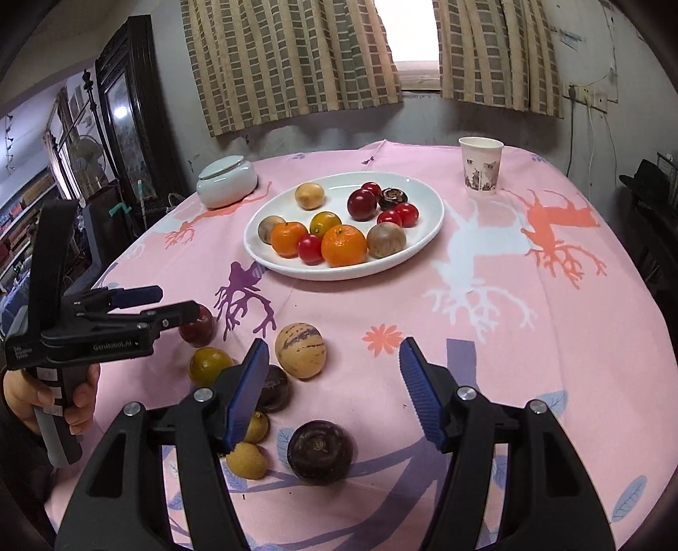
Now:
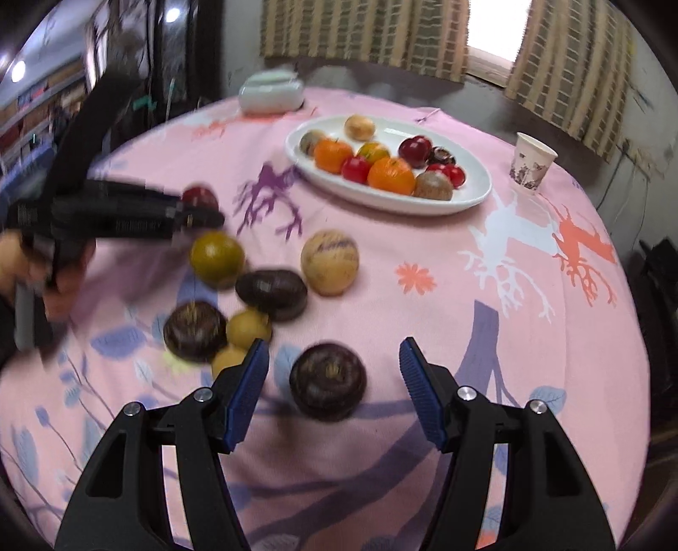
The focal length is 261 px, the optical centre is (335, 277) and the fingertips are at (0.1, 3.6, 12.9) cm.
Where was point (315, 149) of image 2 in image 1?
[271, 237]
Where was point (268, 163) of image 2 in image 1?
[235, 262]
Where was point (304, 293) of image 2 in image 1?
[285, 384]
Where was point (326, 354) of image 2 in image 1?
[311, 432]
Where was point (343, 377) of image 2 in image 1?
[329, 449]
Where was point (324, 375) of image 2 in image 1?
[313, 450]
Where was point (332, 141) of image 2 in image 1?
[283, 225]
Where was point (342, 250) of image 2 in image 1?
[303, 341]
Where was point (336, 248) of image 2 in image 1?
[298, 341]
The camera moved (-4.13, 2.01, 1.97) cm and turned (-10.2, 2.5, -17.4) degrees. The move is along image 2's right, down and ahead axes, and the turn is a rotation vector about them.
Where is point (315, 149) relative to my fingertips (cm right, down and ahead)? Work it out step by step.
Match in image 1: (271, 237)
Lens distortion: small
With the camera's turn undone = (271, 237) rotated by (10.2, -2.5, 17.4) degrees = (279, 167)
Parallax in x = 279 - 315 = -36 px
Pixels from centre = 279 - 335 = -56 px
Depth = (focal length × move right - pixels from centre × move ahead) / parallax = (261 × (-4.13) - (-56) × 1.97) / (-36) = (-1077.93 - (-110.32)) / (-36) = -967.61 / (-36) = 26.9 cm
Right of the camera ≈ -2.3 cm
Down from the camera ≈ -14.4 cm
Offset = (right, down, depth) - fingertips = (-2.3, -14.4, 26.9) - (0.1, 3.6, 12.9) = (-2.4, -18.0, 14.0) cm
Between the fingers? no
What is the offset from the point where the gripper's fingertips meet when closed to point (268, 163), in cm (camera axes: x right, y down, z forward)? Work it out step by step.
Match in image 1: (235, 262)
Lens distortion: small
With the camera's turn undone = (235, 262) rotated by (10.2, -2.5, 17.4) degrees = (235, 181)
Parallax in x = 235 - 268 = -33 px
Pixels from centre = 235 - 335 = -100 px
Depth = (focal length × move right - pixels from centre × move ahead) / parallax = (261 × (-4.13) - (-100) × 1.97) / (-33) = (-1077.93 - (-197)) / (-33) = -880.93 / (-33) = 26.7 cm
Right of the camera ≈ -7.5 cm
Down from the camera ≈ -12.8 cm
Offset = (right, down, depth) - fingertips = (-7.5, -12.8, 26.7) - (0.1, 3.6, 12.9) = (-7.6, -16.4, 13.8) cm
Between the fingers? no
